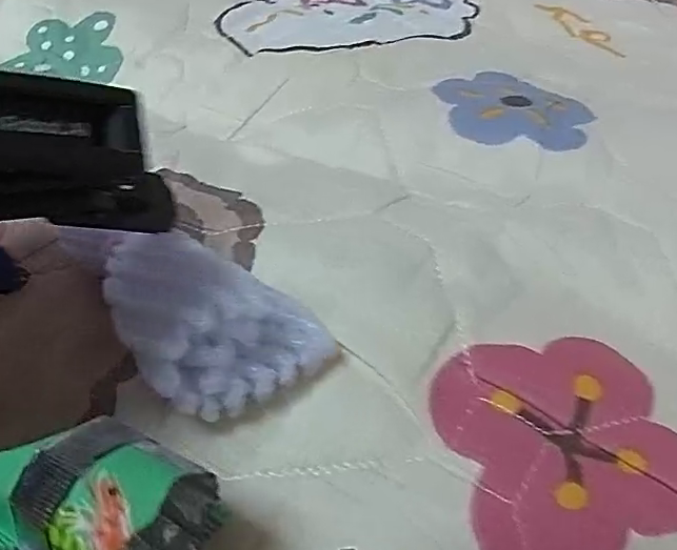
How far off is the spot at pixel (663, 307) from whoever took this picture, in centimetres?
20.6 cm.
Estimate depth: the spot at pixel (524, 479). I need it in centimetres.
15.9 cm.
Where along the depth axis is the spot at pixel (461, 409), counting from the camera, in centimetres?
17.6 cm.
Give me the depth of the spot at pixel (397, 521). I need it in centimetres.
15.1 cm.
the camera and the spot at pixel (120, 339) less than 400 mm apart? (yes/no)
Yes.
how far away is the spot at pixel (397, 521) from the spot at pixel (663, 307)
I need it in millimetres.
125 mm.
